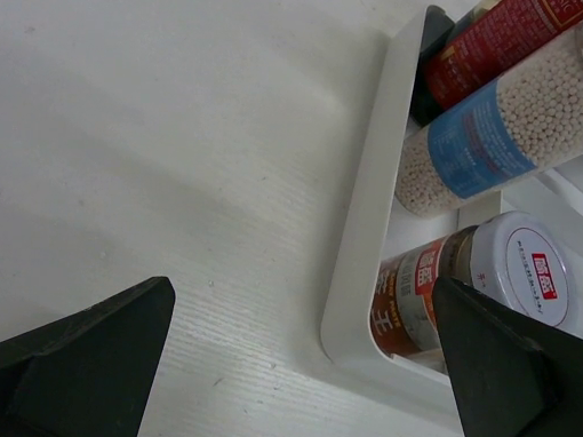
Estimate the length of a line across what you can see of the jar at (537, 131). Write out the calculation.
Physical span ≈ 5.4 cm
Edge pixels: (506, 73), (555, 164)
Span in pixels = sqrt((555 - 506)^2 + (164 - 73)^2) = 103 px
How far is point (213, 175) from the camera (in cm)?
23.3
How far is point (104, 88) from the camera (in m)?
0.216
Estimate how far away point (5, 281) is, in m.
0.171
